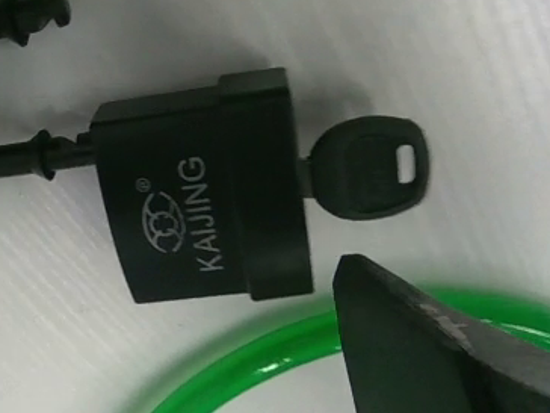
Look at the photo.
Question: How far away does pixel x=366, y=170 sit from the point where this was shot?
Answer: Around 16.6 centimetres.

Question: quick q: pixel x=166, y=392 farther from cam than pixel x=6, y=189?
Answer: Yes.

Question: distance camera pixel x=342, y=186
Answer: Around 16.7 centimetres.

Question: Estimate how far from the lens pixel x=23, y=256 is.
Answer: Around 18.5 centimetres.

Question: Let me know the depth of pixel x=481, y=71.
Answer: Around 17.6 centimetres.

